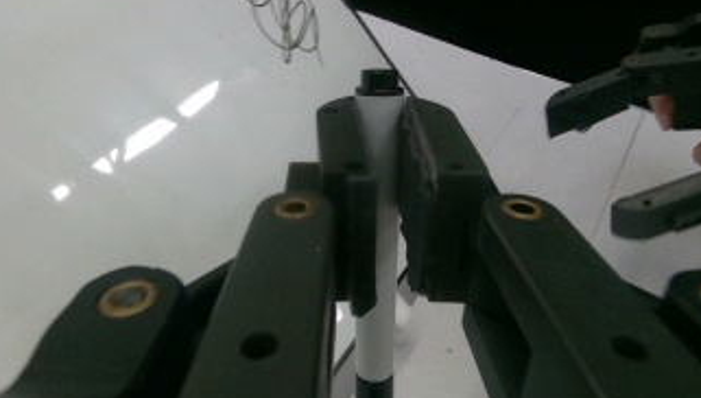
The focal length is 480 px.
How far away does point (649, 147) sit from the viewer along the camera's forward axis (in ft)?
1.293

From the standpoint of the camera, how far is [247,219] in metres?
0.221

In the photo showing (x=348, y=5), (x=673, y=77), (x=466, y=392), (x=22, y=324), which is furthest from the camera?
(x=348, y=5)

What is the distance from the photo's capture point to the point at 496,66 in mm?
466

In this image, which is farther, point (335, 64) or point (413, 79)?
point (413, 79)

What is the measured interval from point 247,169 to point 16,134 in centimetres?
9.2

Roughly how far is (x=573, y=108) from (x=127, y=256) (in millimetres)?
215

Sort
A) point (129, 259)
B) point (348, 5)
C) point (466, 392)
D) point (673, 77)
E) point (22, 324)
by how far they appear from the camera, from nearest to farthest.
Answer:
point (22, 324), point (129, 259), point (673, 77), point (466, 392), point (348, 5)

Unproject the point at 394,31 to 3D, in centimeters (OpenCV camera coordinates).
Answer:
(4.7, -17.8, 49.9)

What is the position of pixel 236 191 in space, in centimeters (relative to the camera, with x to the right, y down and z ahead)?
(-5.3, -0.4, 22.1)

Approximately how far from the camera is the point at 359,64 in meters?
0.282

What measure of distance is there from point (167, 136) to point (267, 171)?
49 millimetres

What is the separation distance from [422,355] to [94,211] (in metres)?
0.184

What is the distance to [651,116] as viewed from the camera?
1.380ft

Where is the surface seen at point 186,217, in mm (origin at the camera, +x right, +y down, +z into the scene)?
(-71, 8, 205)

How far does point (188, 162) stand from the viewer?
21.1 cm

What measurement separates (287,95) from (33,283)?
141 millimetres

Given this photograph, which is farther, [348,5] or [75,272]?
[348,5]

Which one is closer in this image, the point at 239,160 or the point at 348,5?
the point at 239,160

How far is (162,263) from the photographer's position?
195 mm

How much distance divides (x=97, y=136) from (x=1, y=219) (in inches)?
1.81

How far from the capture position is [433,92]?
433 millimetres

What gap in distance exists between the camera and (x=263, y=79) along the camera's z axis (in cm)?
24.1
